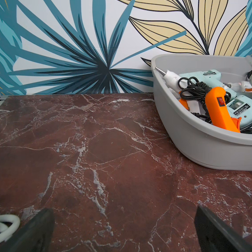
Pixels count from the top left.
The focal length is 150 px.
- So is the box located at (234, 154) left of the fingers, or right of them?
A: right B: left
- A
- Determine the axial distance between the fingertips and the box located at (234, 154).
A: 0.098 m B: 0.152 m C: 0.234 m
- A
